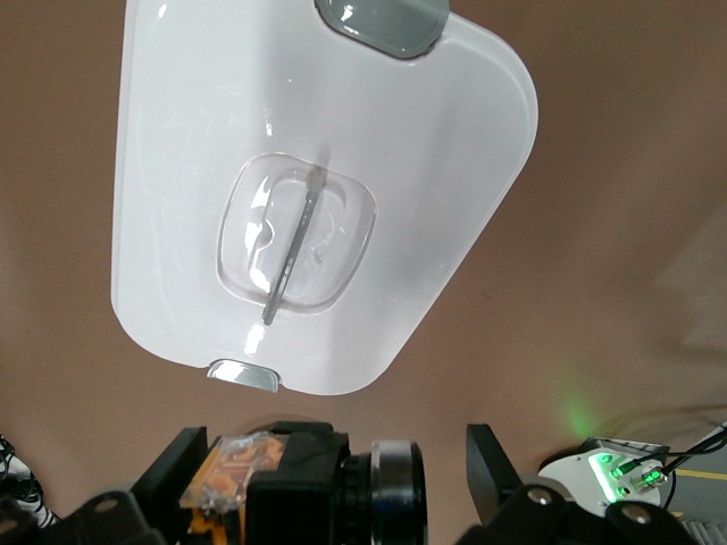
The switch at pixel column 244, row 375 appears at a camera distance of 38.8 cm.
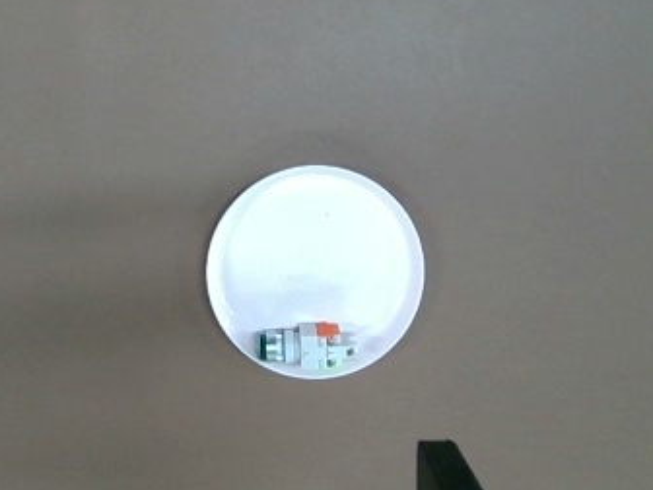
The spot at pixel column 216, row 59 appears at a camera distance of 62.0 cm.
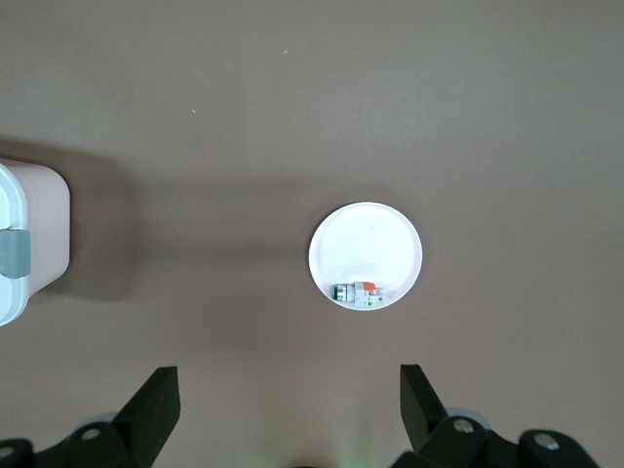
The spot at pixel column 281, row 286 appears at a camera distance of 65.0 cm.
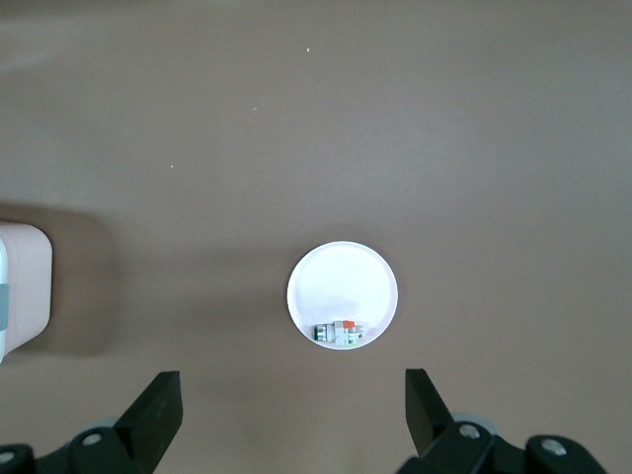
The spot at pixel column 233, row 185 appears at a camera distance of 63.8 cm.
